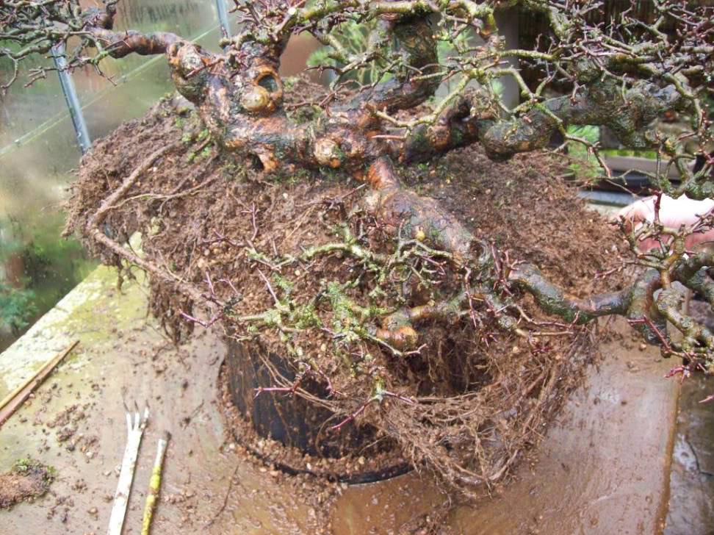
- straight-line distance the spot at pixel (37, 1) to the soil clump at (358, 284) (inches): 16.8
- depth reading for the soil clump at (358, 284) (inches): 35.4
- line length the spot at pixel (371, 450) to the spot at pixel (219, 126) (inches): 15.2
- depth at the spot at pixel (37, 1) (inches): 37.8
